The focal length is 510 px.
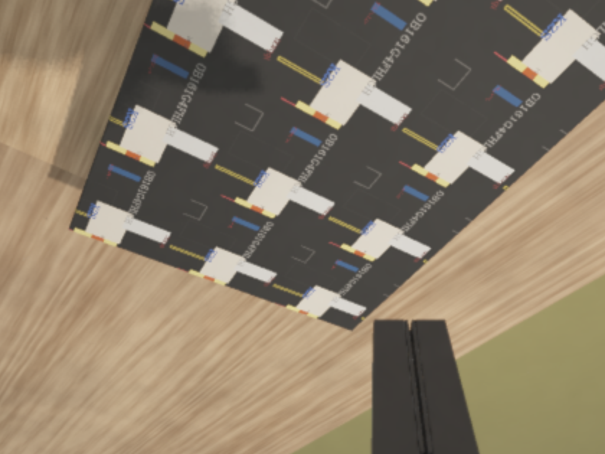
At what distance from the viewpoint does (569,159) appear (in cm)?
26.7

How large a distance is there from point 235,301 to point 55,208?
0.126 metres

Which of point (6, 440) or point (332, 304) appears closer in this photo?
point (332, 304)

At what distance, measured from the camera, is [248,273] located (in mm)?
280

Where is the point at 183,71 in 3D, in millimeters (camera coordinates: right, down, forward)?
(-45, -59, 201)

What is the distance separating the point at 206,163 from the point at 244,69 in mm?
49

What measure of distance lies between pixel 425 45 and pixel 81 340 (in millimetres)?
334

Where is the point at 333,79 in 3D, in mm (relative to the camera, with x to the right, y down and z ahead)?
(12, -57, 200)

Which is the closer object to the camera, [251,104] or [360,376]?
[251,104]

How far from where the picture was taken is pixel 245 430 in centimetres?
49.7

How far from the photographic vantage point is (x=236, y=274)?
0.281 meters

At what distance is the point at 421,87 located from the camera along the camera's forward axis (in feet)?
0.658

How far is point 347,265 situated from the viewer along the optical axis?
274 millimetres

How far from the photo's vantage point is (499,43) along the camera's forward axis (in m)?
0.187

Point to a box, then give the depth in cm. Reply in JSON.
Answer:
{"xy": [356, 82], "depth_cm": 20.1}

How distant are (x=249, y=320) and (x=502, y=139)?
228 millimetres

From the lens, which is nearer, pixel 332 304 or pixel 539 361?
pixel 332 304

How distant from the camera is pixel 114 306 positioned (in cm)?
36.7
